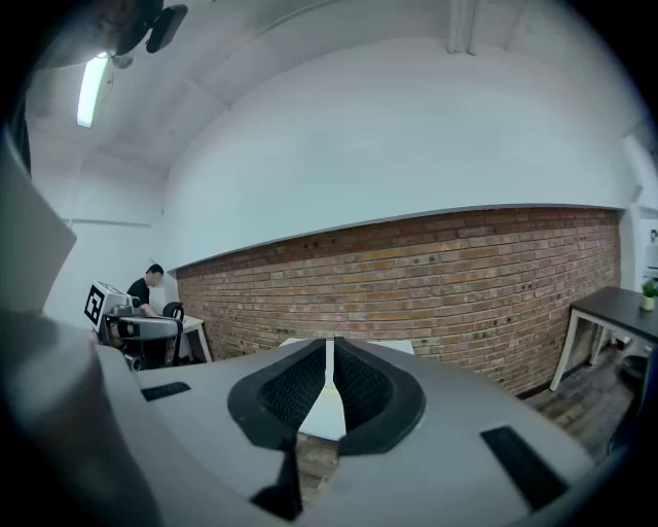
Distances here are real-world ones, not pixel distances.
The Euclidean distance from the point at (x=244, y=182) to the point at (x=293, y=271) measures 75.4 cm.
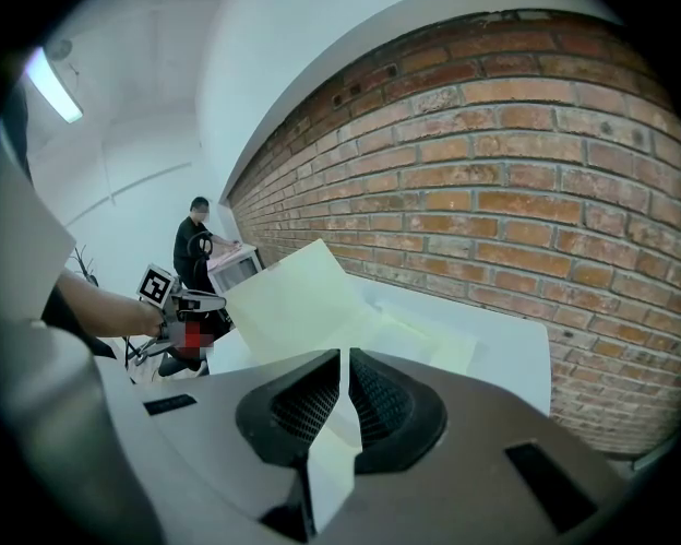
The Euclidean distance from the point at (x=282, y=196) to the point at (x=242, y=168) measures 51.2 cm.
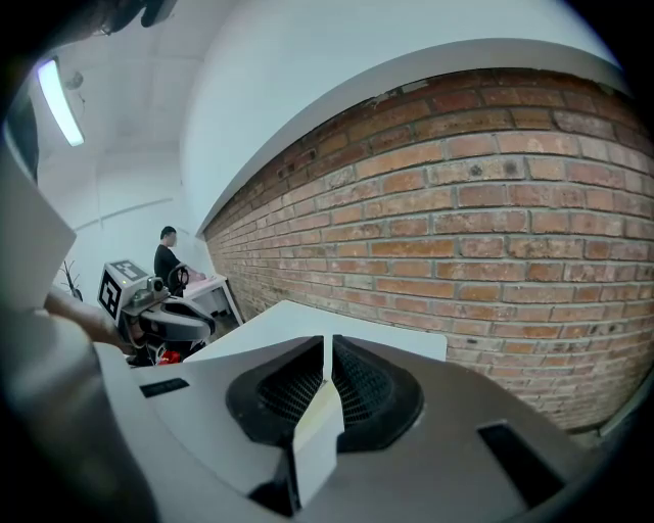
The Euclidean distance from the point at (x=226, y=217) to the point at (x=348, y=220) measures 119.0 cm.
